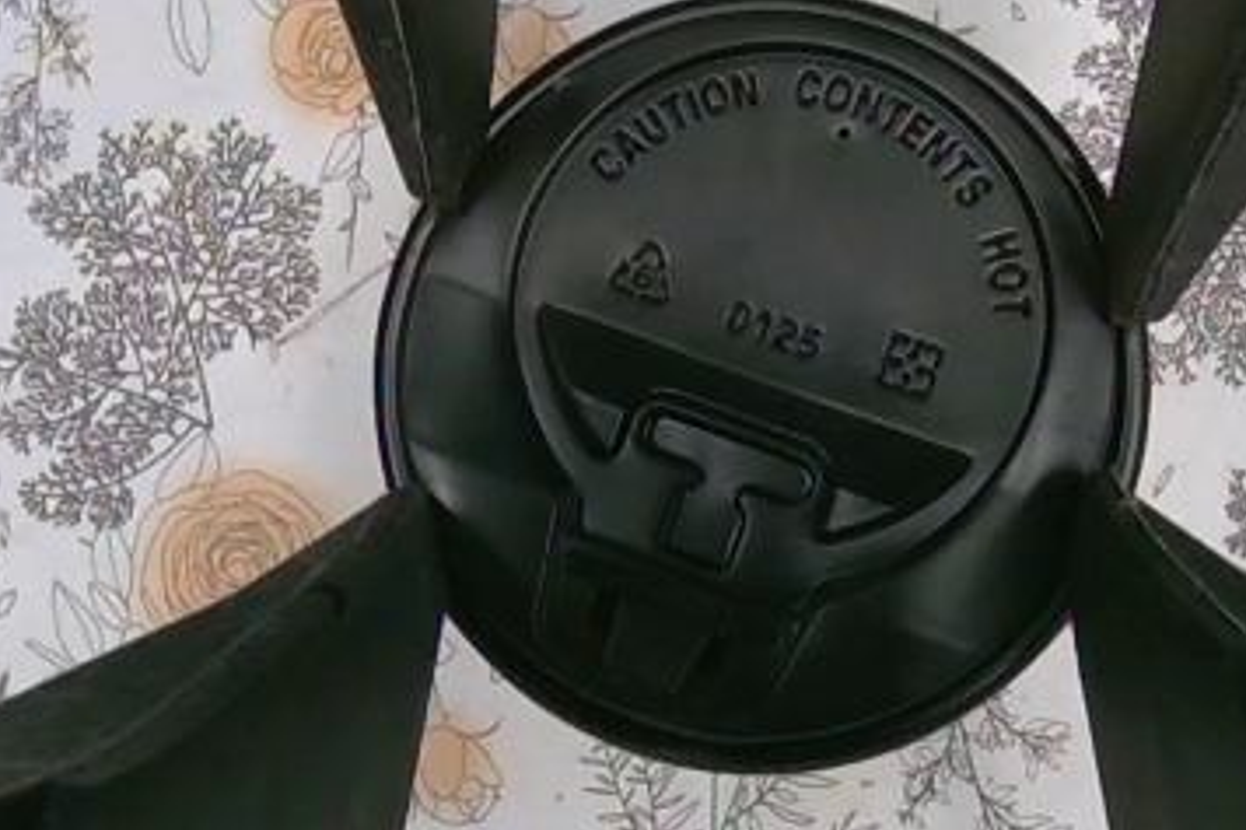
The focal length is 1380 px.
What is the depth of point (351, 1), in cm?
12.6
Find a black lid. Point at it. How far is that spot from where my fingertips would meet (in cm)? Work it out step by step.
Where the fingertips would meet: pixel (758, 522), depth ~ 14.9 cm
Black lid: pixel (757, 372), depth ~ 14.8 cm
Ahead = object depth - fingertip depth = 14.8 - 14.9 = -0.1 cm
Right of the fingertips ~ 0.0 cm
Down from the fingertips ~ -1.6 cm
Total distance = sqrt(ahead**2 + right**2 + down**2) = sqrt((-0.1)**2 + 0.0**2 + (-1.6)**2) = 1.6 cm
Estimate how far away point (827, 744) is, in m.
0.145
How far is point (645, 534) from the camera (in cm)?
14.5
